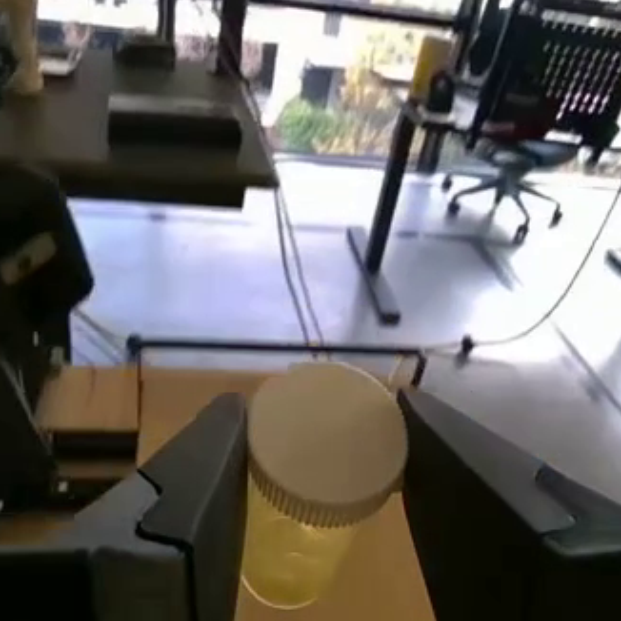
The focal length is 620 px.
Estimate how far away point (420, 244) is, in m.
2.98
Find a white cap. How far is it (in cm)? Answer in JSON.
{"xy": [326, 423], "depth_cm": 9.5}
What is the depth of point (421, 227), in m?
3.15
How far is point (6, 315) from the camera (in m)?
0.22
